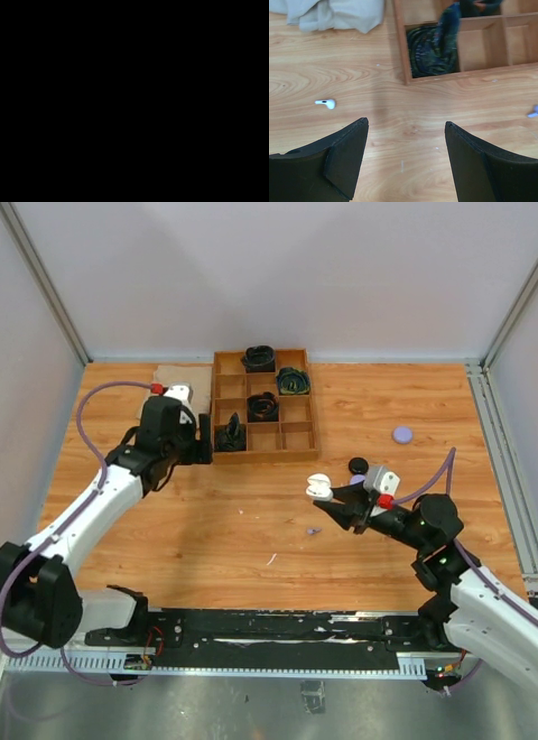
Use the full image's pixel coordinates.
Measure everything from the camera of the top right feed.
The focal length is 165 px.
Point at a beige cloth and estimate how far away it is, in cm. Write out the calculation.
Location: (332, 14)
Edges: (287, 16), (383, 16)
Size in the image = 383 − 287 = 96 px
Actual size ≈ 14.5 cm
Depth = focal length × actual size / size in the image = 165 × 14.5 / 96 = 24.9 cm
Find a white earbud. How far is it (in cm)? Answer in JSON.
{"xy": [326, 103], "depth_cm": 27.0}
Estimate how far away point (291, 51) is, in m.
0.274
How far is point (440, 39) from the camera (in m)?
0.226
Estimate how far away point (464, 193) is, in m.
0.096
